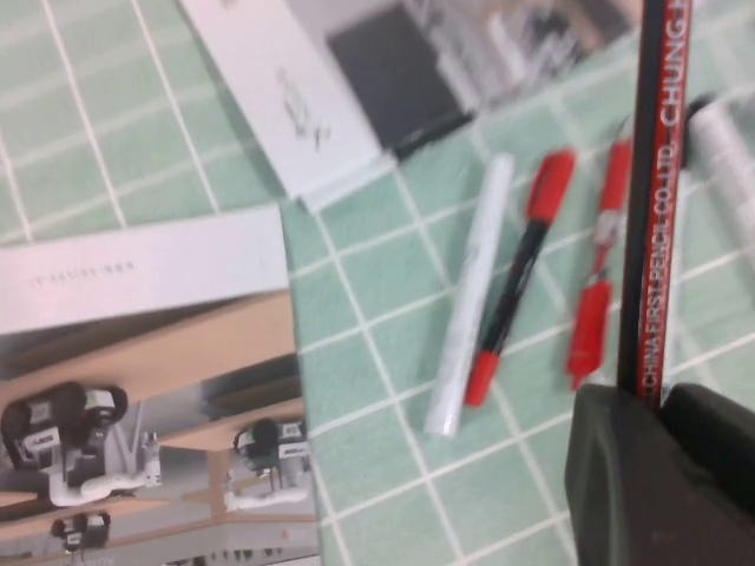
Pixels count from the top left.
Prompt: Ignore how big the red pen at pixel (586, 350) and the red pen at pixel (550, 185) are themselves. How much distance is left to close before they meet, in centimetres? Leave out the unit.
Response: 1.6

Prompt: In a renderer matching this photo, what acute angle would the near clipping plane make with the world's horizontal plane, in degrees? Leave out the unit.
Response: 18

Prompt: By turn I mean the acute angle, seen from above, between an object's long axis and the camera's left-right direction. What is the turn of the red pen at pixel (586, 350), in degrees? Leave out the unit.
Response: 76

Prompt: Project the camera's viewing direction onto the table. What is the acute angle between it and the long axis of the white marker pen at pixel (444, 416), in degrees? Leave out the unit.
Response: 19

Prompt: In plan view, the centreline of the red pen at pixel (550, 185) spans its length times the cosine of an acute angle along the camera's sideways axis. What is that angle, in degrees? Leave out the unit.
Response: 67

